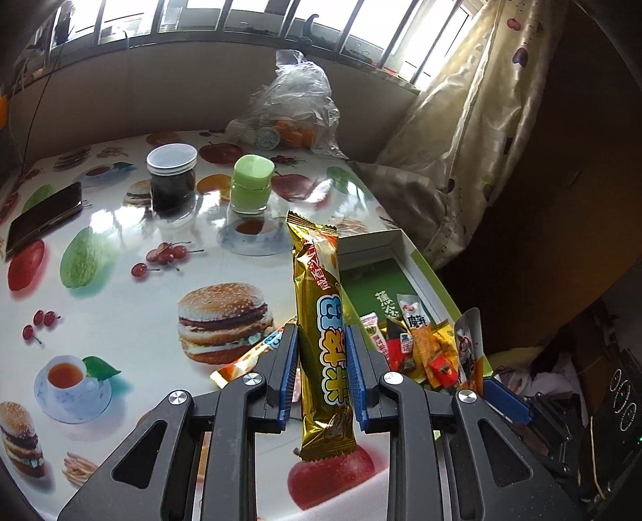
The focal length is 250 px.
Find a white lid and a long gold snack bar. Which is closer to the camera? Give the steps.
White lid: at (175, 158), depth ≈ 24.9 cm
Long gold snack bar: at (326, 409), depth ≈ 9.7 cm
Depths: 9.7 < 24.9
Closer: long gold snack bar
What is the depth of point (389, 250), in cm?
35.5
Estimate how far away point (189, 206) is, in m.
0.287
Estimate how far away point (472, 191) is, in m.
0.563
